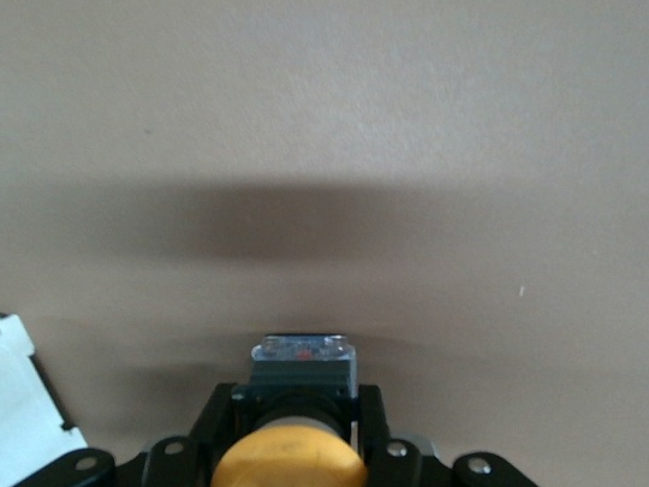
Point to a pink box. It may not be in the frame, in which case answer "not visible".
not visible

